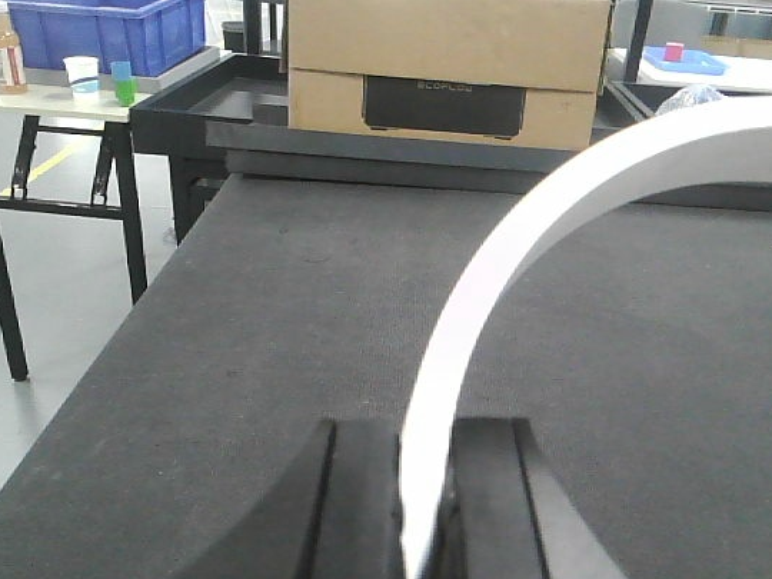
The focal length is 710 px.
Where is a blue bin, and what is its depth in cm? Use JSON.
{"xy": [145, 20], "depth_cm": 160.0}
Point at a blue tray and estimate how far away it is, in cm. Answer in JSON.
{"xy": [704, 60], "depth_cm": 239.1}
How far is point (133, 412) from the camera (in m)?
0.599
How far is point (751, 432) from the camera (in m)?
0.622
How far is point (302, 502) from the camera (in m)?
0.084
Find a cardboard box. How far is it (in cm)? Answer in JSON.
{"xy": [446, 63], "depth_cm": 104.4}
